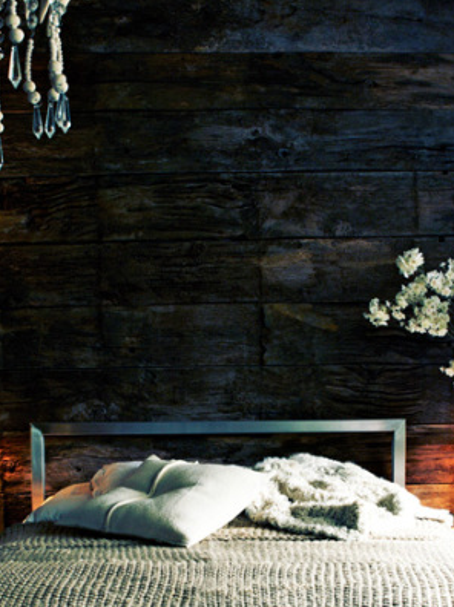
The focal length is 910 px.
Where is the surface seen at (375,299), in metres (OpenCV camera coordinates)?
(0.55, -0.01, 3.41)

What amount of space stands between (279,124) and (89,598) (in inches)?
87.9

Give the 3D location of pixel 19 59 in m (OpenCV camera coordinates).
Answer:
(-0.83, -0.97, 3.72)

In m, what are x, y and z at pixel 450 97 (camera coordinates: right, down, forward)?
(0.88, -0.81, 3.68)

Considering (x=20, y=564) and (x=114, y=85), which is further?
(x=114, y=85)

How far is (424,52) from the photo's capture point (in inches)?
145

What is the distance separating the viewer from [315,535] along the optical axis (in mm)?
2545

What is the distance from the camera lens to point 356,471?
10.5ft

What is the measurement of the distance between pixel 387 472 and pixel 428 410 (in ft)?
0.98

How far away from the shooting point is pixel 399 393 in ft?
11.9

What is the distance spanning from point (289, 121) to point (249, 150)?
194 millimetres

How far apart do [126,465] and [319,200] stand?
1321mm

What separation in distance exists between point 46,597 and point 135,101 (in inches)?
87.0

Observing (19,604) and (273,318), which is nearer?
(19,604)

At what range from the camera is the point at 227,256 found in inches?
142

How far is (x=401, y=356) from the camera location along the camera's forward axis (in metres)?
3.63

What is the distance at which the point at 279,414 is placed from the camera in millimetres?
3586

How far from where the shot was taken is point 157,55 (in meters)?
3.65

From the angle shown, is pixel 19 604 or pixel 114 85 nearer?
pixel 19 604

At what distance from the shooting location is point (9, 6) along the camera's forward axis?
203 cm

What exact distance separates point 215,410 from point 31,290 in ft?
2.83
